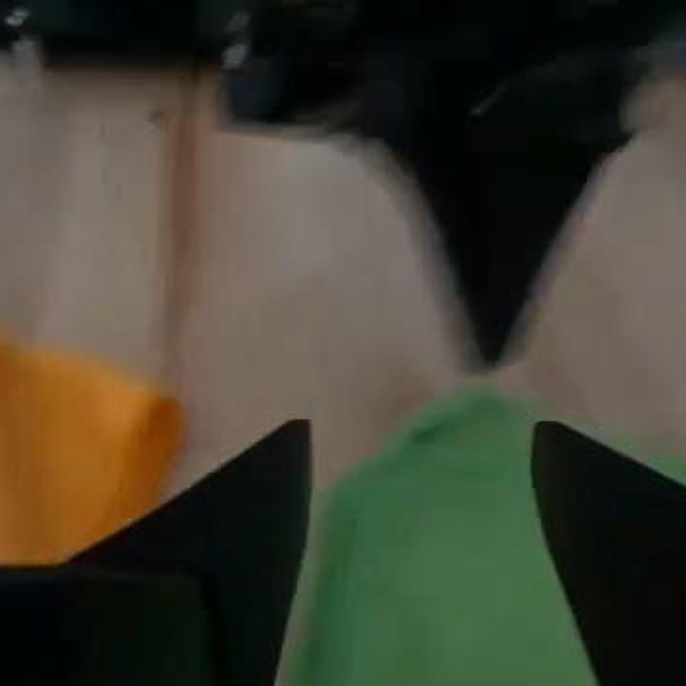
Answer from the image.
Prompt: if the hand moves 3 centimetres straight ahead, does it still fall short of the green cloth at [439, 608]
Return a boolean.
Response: true

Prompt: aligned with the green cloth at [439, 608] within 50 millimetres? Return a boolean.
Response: false

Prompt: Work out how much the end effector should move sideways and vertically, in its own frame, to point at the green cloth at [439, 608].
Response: right: 0.7 centimetres, then down: 7.4 centimetres

